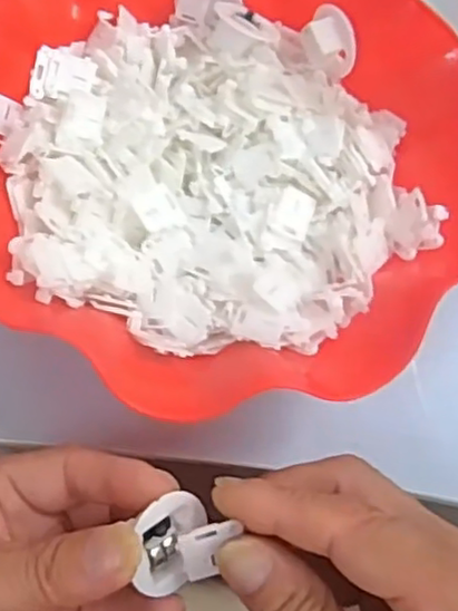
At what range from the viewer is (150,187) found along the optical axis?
0.30m

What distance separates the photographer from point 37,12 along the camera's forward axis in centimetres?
31.7

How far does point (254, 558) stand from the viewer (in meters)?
0.23

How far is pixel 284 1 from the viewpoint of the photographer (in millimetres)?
354

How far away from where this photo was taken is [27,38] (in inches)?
12.39

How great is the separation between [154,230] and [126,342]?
0.164ft

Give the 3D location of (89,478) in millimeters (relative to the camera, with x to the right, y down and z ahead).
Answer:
(-49, 60, 249)

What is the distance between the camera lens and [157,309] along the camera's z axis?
30.1 centimetres

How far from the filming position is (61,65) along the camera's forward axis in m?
0.32

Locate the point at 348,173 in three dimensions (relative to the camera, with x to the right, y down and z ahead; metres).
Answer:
(0.053, -0.059, 0.330)

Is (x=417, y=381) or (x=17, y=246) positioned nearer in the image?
(x=17, y=246)

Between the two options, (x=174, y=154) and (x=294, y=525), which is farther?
(x=174, y=154)

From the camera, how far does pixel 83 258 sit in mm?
287

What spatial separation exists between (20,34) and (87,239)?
0.10m

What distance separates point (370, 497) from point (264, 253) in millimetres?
115

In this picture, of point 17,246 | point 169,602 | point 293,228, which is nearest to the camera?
point 169,602

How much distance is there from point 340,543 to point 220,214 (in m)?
0.15

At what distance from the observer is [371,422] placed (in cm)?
33.3

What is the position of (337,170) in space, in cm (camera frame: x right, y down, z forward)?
(4.8, -6.1, 33.0)

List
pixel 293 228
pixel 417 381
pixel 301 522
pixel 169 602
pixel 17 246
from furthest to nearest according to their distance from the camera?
pixel 417 381 → pixel 293 228 → pixel 17 246 → pixel 169 602 → pixel 301 522

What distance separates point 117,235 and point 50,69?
83 millimetres

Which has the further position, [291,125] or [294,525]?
[291,125]

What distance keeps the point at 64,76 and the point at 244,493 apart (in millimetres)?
198
